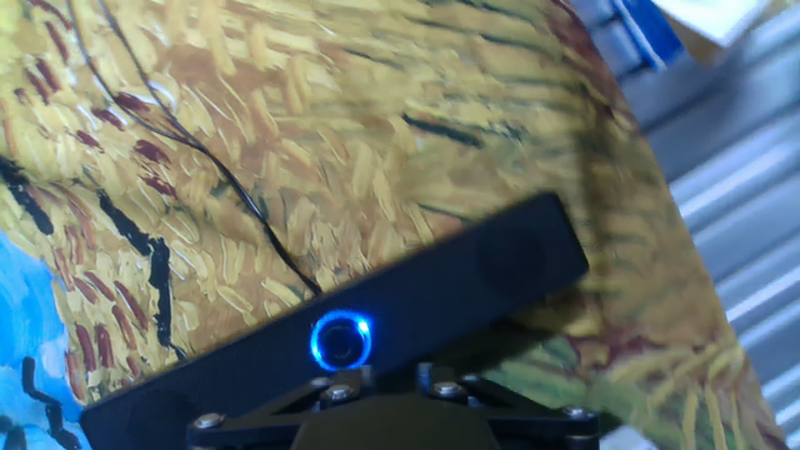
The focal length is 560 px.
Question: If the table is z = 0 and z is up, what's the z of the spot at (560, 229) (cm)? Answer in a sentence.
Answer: Relative to the table, the height of the spot at (560, 229) is 5.5 cm.

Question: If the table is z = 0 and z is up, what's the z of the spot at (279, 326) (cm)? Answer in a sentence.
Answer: Measured up from the table, the spot at (279, 326) is at 5.5 cm.

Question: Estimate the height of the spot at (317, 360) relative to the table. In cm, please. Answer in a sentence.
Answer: Relative to the table, the height of the spot at (317, 360) is 5.5 cm.

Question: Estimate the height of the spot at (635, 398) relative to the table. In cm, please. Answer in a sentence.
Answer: Measured up from the table, the spot at (635, 398) is at 0.0 cm.

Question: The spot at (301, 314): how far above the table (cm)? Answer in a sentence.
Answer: Relative to the table, the height of the spot at (301, 314) is 5.4 cm.

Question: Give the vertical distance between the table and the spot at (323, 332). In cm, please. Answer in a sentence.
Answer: Relative to the table, the height of the spot at (323, 332) is 5.7 cm.

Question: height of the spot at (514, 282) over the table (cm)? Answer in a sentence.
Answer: Measured up from the table, the spot at (514, 282) is at 5.3 cm.

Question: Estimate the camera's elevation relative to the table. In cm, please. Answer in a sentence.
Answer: The camera is 39.5 cm above the table.

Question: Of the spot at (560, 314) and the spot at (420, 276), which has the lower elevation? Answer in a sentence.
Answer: The one that's lower is the spot at (560, 314).

